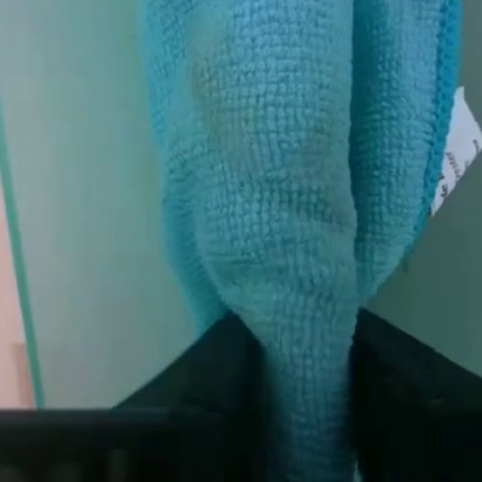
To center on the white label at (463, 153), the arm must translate right.
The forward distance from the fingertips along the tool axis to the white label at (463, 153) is 0.014 m.
